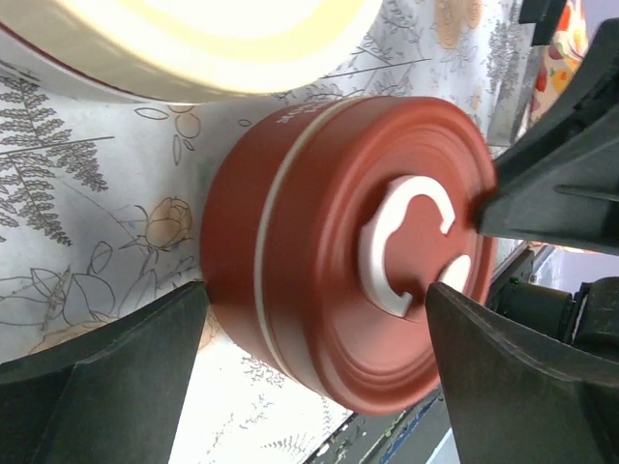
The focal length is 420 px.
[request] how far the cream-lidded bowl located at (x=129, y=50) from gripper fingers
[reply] 10.1 centimetres
